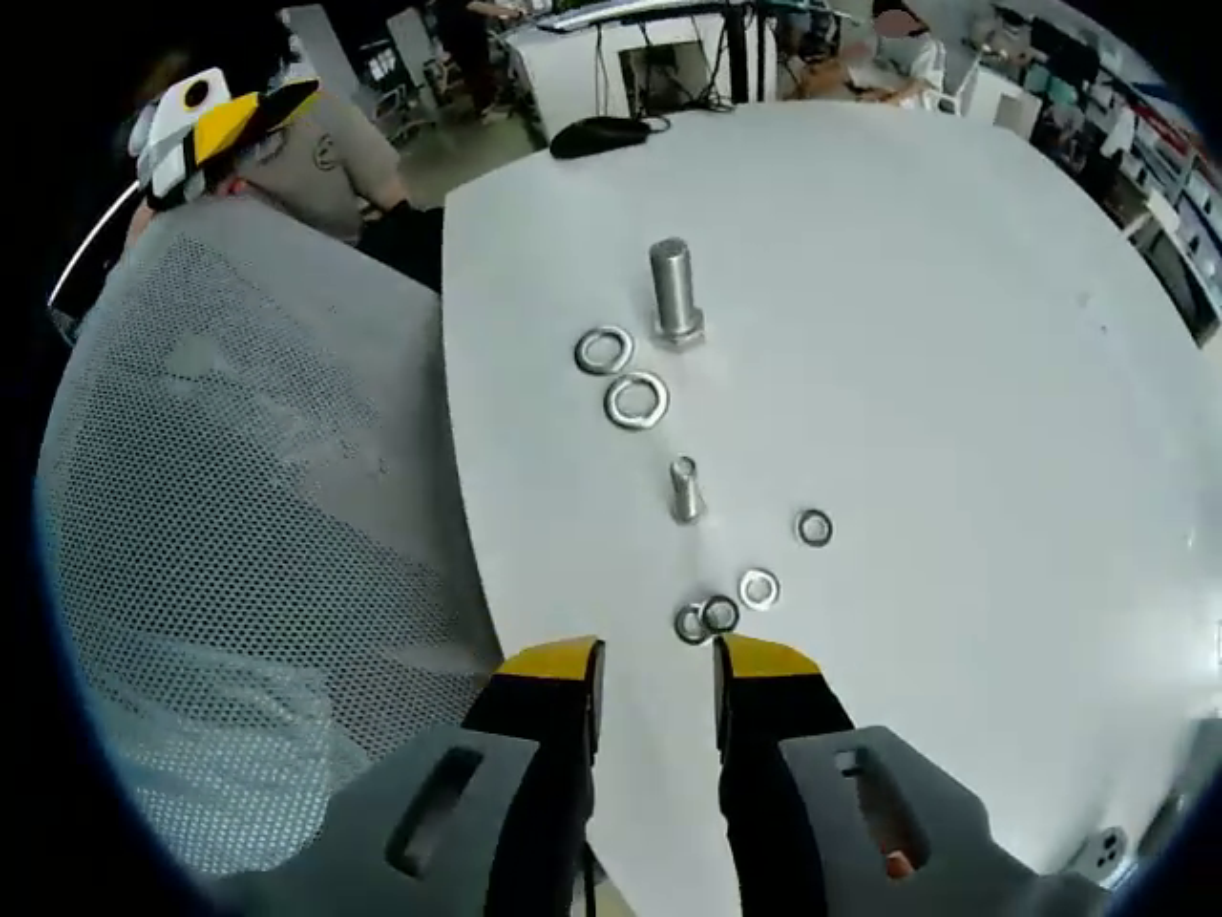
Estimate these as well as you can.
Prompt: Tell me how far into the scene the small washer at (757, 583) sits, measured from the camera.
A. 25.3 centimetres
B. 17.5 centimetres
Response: B

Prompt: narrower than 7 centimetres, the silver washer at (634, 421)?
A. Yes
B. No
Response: A

